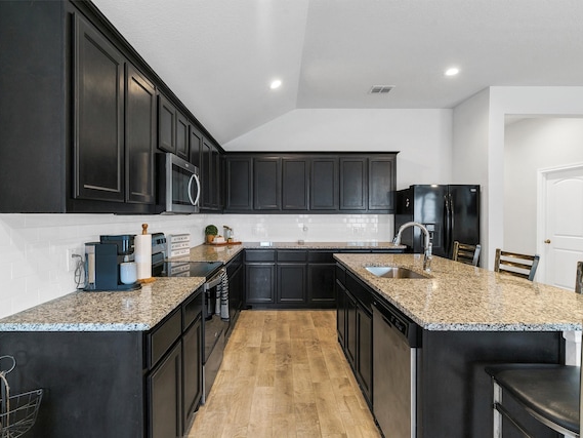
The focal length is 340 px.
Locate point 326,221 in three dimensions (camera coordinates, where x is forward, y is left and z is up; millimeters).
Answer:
(5318, -541, -33)

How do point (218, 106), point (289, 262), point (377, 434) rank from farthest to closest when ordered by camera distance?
point (289, 262)
point (218, 106)
point (377, 434)

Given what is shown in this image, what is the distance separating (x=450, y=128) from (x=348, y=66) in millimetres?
2482

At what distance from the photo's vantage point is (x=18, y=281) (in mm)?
1517

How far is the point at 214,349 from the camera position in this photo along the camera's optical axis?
2.64 meters

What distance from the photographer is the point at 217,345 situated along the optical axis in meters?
2.76

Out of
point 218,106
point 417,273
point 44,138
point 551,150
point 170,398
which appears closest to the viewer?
point 44,138

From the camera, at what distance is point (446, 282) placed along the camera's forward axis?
2126 mm

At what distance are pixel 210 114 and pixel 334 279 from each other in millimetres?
2662

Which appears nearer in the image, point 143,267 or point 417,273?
point 143,267

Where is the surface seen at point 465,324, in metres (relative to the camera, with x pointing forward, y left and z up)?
(1.33, -0.67, -0.41)

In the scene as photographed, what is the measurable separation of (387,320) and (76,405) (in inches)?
56.8

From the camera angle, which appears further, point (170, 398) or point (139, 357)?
point (170, 398)

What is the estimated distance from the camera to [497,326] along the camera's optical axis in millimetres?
1338

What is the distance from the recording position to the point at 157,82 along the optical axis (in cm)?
238

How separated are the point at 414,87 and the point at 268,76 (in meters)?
2.14

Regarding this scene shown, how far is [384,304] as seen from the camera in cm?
183

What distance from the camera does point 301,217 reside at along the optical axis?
5313 mm

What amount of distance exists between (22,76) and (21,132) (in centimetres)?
23

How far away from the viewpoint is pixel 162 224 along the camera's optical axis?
11.1ft

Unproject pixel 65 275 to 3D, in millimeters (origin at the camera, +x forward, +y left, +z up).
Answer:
(1836, 1262, -314)

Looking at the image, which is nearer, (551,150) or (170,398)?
(170,398)

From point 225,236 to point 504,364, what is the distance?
4.15 m
